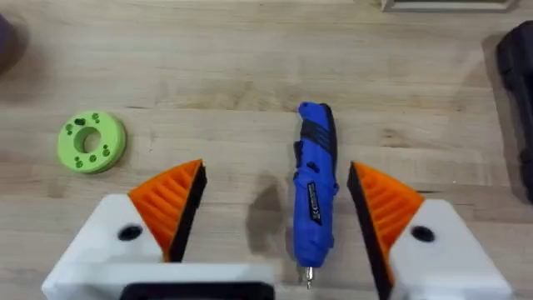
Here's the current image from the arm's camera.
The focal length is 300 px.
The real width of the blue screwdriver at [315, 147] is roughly five centimetres.
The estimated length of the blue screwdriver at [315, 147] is twenty centimetres.
